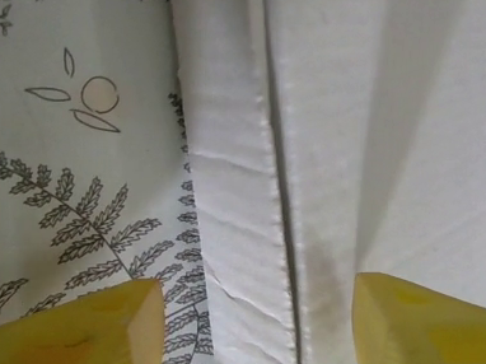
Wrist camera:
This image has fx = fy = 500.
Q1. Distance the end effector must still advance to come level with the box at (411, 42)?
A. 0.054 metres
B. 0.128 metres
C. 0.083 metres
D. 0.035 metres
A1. D.

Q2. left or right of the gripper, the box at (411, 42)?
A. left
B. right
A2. B.

